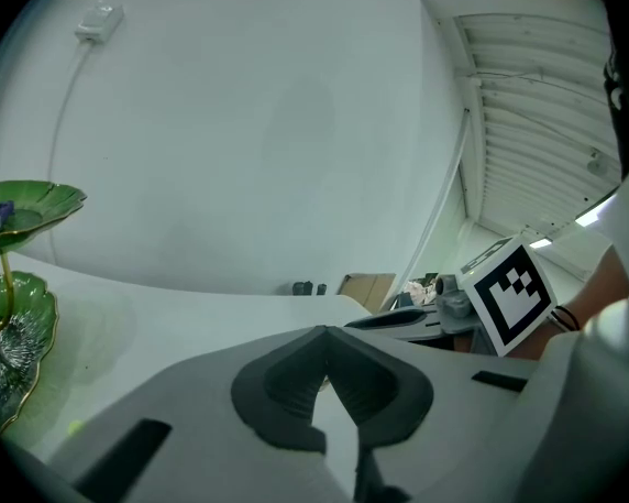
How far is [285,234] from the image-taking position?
0.518m

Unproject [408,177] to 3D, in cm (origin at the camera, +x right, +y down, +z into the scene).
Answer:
(50.4, -39.7, 76.8)

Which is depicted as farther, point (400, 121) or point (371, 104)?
point (400, 121)

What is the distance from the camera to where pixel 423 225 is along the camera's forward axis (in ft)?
3.878

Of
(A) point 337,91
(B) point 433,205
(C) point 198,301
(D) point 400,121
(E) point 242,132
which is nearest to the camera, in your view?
(C) point 198,301

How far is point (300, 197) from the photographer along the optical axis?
489mm

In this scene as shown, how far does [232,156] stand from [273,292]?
450 millimetres

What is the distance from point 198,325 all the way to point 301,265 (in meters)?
0.414

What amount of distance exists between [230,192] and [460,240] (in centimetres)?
523.6

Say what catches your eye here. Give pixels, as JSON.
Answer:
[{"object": "green tiered glass dish", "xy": [22, 203]}]

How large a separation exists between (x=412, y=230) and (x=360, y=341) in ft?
4.058

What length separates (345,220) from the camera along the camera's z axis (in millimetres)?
642

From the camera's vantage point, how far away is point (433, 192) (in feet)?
3.473

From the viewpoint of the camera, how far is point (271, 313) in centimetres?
33.2

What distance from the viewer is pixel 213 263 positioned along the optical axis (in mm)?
426

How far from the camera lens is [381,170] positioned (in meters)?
0.628

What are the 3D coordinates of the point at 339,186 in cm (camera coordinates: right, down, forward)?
(8.5, -22.7, 54.9)
